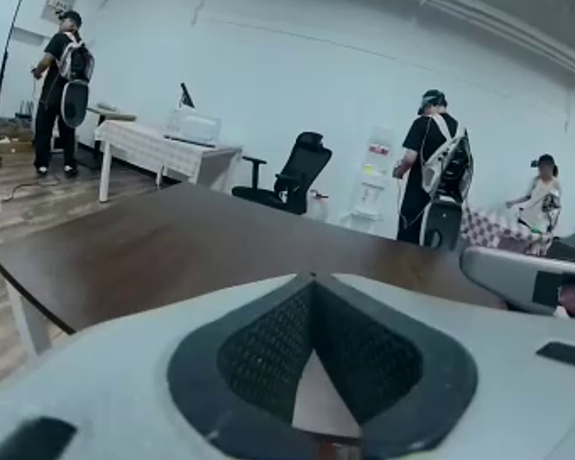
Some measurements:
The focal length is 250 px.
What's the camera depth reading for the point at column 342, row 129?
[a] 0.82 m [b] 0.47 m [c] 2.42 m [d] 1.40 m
c
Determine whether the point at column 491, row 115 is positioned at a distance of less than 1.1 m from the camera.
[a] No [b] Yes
a
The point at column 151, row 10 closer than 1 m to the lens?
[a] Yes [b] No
b
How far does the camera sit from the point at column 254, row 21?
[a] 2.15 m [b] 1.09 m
a
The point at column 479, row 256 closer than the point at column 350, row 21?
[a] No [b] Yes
b
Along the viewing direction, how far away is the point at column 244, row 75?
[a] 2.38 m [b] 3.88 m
a
